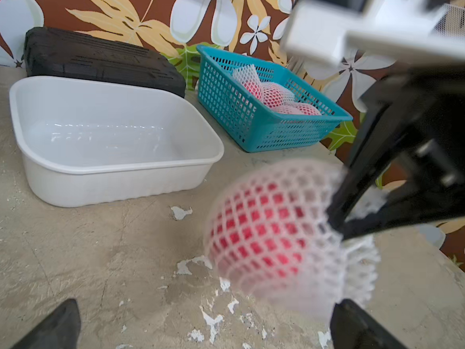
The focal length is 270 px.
Which side of the image centre is crowded by the black case @ <63, 53>, left or right?
Left
Sorting detections by x ascending, would the black case @ <63, 53> come before or after an object sitting exactly at the image centre?
Before
